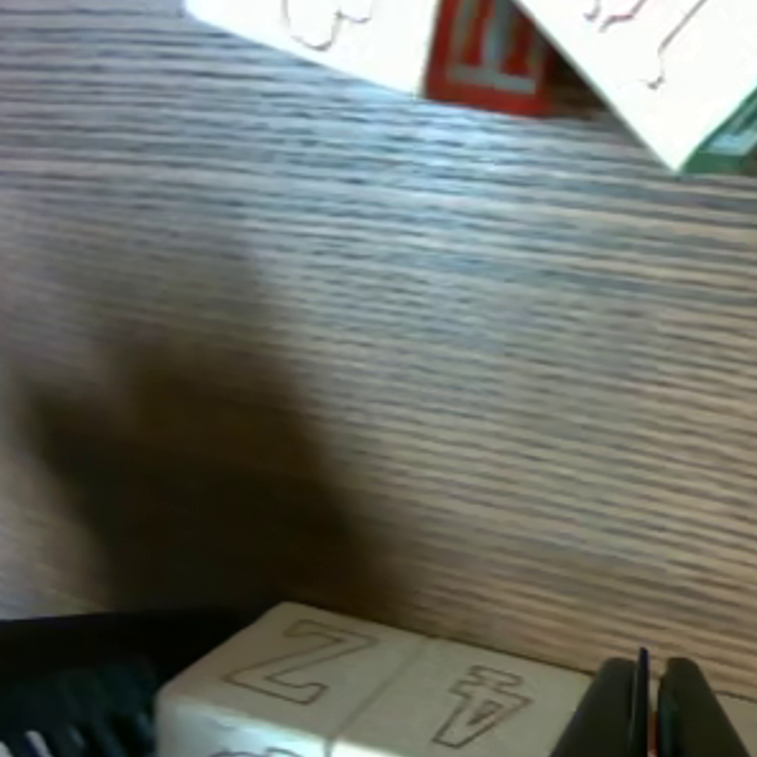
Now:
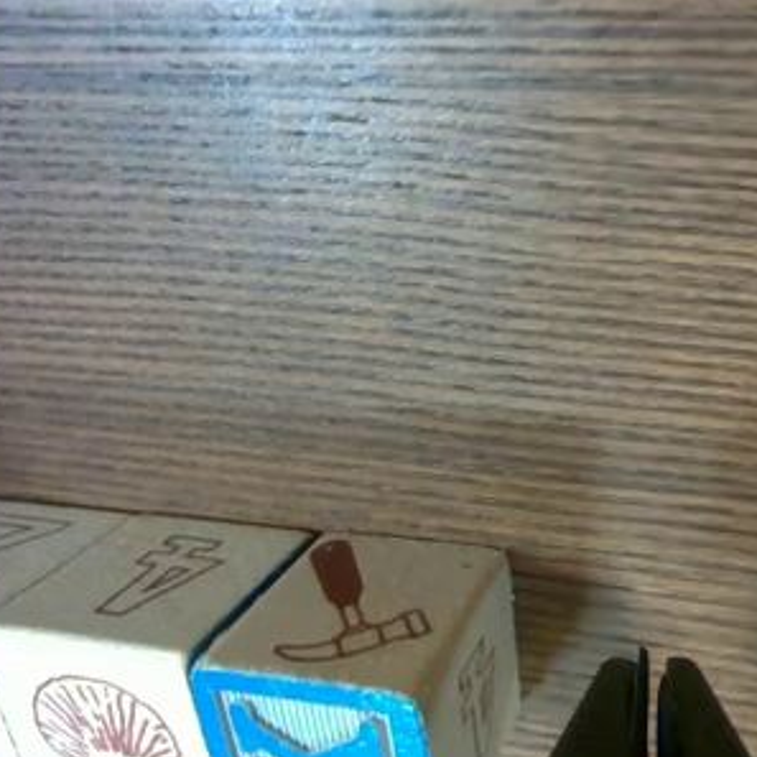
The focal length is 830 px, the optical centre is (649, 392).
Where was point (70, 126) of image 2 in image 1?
[467, 302]
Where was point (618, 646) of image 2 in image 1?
out of view
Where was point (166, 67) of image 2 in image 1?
[571, 268]
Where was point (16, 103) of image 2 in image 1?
[423, 279]
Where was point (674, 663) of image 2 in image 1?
on the gripper
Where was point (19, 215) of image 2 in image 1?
[397, 368]
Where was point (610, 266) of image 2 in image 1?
out of view
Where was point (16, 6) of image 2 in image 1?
[449, 203]
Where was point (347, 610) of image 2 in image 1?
out of view
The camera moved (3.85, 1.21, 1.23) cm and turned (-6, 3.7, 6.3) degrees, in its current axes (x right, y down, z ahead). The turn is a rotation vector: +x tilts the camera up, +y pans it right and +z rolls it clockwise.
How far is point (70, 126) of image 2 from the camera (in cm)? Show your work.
Match in image 1: (467, 302)
Lens distortion: too large to triangulate
Depth ≈ 10.6 cm
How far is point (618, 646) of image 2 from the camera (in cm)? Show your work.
Match in image 1: out of view, so can't triangulate
Depth ≈ 12.2 cm
